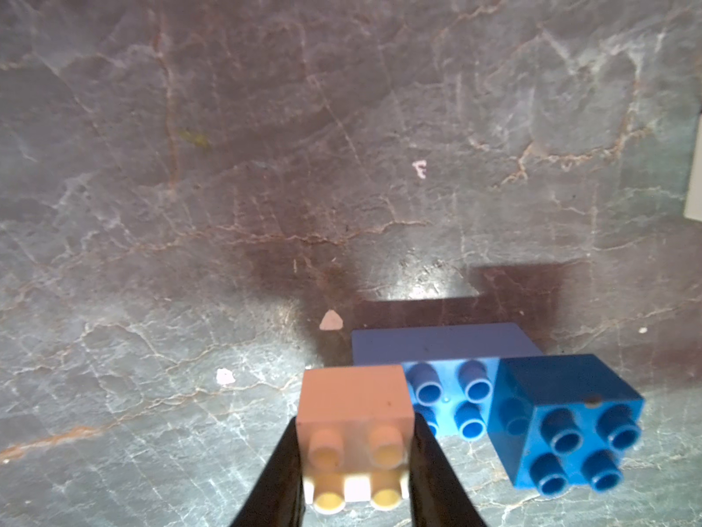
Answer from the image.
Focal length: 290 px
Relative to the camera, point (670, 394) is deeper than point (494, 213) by 3.2 centimetres.
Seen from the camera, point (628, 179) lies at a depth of 9.6 centimetres.
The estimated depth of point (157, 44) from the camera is 8.0 centimetres.
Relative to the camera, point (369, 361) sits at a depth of 10.1 centimetres.
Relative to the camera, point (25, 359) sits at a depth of 11.3 centimetres.
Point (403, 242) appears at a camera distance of 10.2 centimetres.
